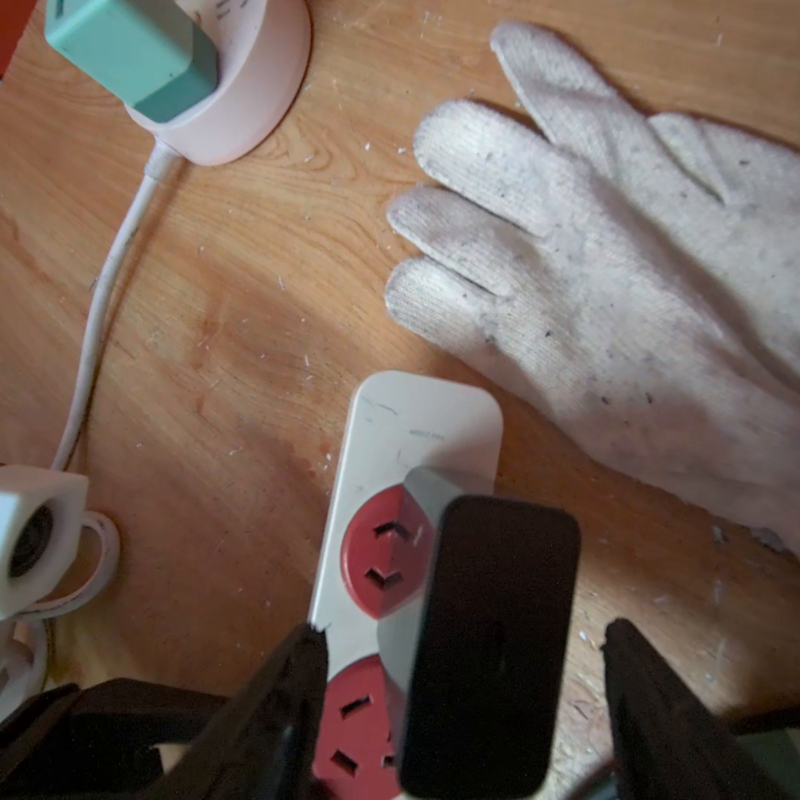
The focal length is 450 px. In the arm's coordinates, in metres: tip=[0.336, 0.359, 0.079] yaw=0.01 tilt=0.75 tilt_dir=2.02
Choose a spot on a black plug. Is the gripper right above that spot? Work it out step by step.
Black plug: at (487, 645)
Spot straight below the gripper: (465, 646)
Offset right in the image ≈ 0.012 m
Offset up in the image ≈ 0.007 m
Image right, in the arm's axes = (cos(yaw), sin(yaw)) = (cos(0.01), sin(0.01)) = (1.000, 0.010)
Image up, in the arm's axes = (-sin(yaw), cos(yaw)) = (-0.010, 1.000)
Move = offset right × image right + offset up × image up = 0.012 × (1.000, 0.010) + 0.007 × (-0.010, 1.000) = (0.012, 0.007) m
Target = tip + move = (0.336, 0.359) + (0.012, 0.007) = (0.348, 0.366) m
Length of the move = √(0.012² + 0.007²) = 0.014 m
Lined up (within 0.02 m)? 0.014 < 0.02, so yes
